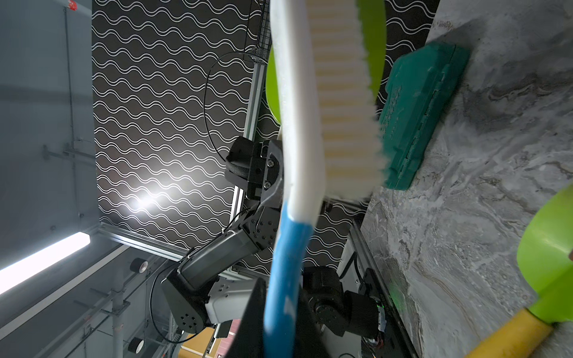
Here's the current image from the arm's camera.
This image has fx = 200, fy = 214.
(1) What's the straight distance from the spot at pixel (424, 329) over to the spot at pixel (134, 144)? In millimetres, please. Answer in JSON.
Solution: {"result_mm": 851}
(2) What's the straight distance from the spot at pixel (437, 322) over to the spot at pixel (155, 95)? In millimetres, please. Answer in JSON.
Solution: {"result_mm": 805}
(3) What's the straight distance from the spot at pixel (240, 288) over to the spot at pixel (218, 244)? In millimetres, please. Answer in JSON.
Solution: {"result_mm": 103}
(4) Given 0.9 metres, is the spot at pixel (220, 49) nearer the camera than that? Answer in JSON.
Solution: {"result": true}
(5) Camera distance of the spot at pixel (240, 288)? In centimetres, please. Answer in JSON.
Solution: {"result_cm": 39.1}
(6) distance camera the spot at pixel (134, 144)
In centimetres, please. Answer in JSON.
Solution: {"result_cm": 67.9}
